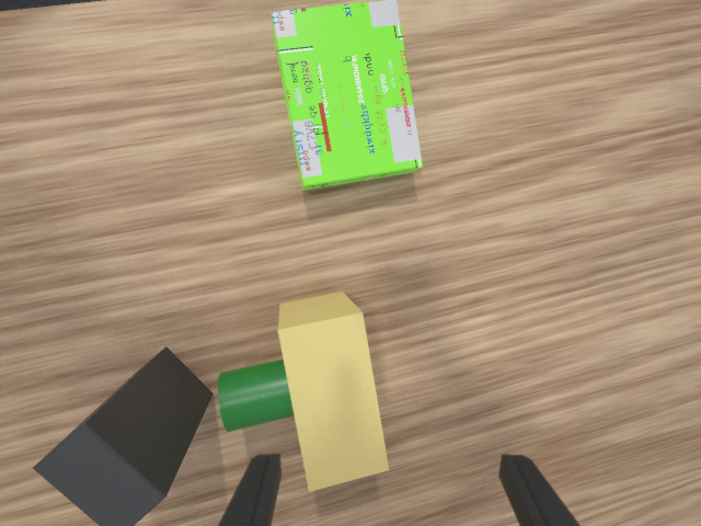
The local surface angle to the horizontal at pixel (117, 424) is 90°.
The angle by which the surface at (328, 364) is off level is 0°.
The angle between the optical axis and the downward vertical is 10°.
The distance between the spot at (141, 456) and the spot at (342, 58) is 23.0 cm.
